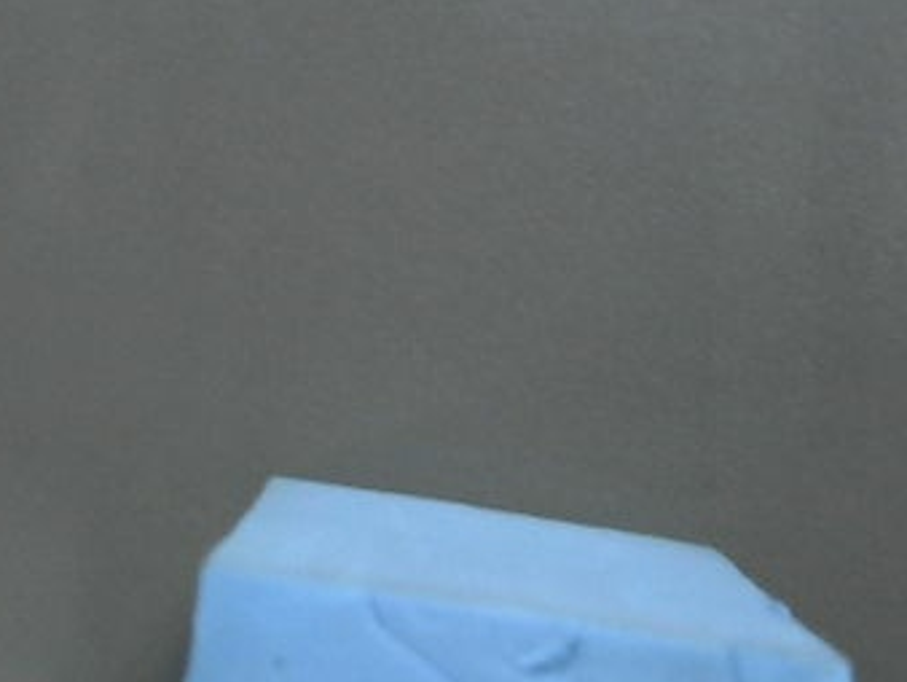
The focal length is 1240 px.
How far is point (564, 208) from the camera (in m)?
0.168
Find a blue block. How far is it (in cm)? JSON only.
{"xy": [403, 651], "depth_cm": 11.5}
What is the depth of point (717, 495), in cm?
16.3
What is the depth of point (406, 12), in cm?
17.0
